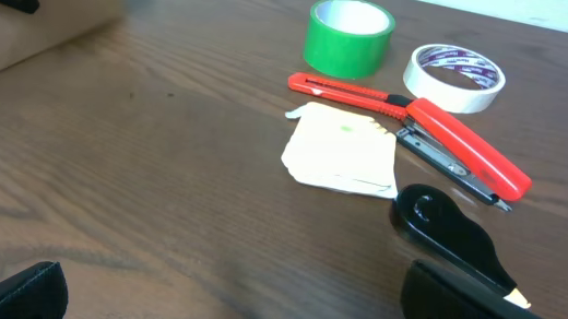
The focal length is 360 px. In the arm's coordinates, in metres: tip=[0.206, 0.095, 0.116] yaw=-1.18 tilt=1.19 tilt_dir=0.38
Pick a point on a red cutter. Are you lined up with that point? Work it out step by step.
Red cutter: pixel (435, 136)
Going straight down, the gripper lands: below the picture
Gap right in the picture ≈ 0.163 m
Gap up in the picture ≈ 0.167 m
Picture right, in the arm's axes = (cos(yaw), sin(yaw)) = (cos(-1.18), sin(-1.18)) = (0.381, -0.925)
Picture up, in the arm's axes = (-sin(yaw), cos(yaw)) = (0.925, 0.381)
Move = gap right × picture right + gap up × picture up = 0.163 × (0.381, -0.925) + 0.167 × (0.925, 0.381) = (0.217, -0.087) m
Goal = tip + move = (0.206, 0.095) + (0.217, -0.087) = (0.423, 0.008) m
Distance to move = √(0.217² + (-0.087)²) = 0.234 m
Lined up (within 0.02 m)? 0.234 ≥ 0.02, so no
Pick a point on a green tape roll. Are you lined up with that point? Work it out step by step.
Green tape roll: pixel (342, 50)
Going straight down, the gripper lands: below the picture
Gap right in the picture ≈ 0.112 m
Gap up in the picture ≈ 0.286 m
Picture right, in the arm's axes = (cos(yaw), sin(yaw)) = (cos(-1.18), sin(-1.18)) = (0.381, -0.925)
Picture up, in the arm's axes = (-sin(yaw), cos(yaw)) = (0.925, 0.381)
Move = gap right × picture right + gap up × picture up = 0.112 × (0.381, -0.925) + 0.286 × (0.925, 0.381) = (0.307, 0.005) m
Goal = tip + move = (0.206, 0.095) + (0.307, 0.005) = (0.513, 0.100) m
Distance to move = √(0.307² + 0.005²) = 0.307 m
Lined up (within 0.02 m)? 0.307 ≥ 0.02, so no
